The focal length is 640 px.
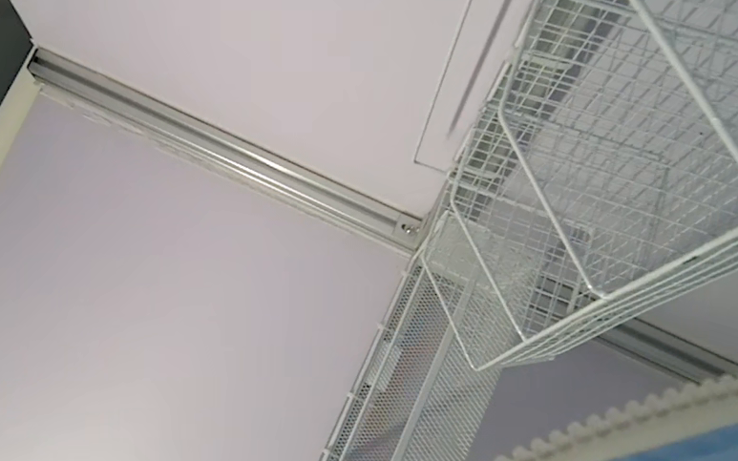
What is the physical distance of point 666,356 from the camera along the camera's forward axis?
0.773 metres

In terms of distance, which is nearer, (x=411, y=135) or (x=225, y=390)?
(x=411, y=135)

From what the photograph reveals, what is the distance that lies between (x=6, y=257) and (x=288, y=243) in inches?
14.36

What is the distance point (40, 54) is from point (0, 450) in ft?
1.601

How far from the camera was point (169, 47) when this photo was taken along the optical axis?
68.1 centimetres

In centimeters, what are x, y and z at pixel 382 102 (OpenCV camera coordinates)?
(0.5, -10.4, 61.2)

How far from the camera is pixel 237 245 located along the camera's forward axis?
78.3 cm

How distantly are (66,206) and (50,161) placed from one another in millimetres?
66

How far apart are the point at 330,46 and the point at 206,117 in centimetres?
26.7

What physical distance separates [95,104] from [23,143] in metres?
0.114

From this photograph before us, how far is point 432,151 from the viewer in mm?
634

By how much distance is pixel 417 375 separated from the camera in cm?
69.7

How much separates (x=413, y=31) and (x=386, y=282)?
0.330 metres

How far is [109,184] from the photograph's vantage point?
2.604 feet

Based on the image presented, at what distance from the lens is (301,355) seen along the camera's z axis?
748mm

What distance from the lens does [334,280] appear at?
0.781m

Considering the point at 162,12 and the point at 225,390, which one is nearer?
the point at 162,12

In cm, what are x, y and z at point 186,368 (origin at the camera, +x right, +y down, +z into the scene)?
(-21.8, 15.5, 72.9)

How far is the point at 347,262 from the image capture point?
789mm

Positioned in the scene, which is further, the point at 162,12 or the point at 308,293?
the point at 308,293

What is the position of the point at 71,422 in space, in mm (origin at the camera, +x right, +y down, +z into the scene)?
(-355, 214, 694)
